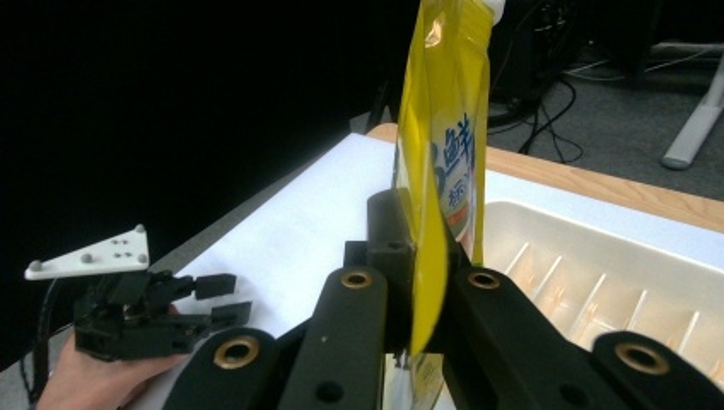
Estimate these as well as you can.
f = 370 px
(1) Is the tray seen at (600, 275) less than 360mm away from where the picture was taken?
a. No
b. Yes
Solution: b.
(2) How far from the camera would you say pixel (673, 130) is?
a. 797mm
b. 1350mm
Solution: b.
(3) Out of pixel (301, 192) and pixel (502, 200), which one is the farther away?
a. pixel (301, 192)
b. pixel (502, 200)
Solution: a.
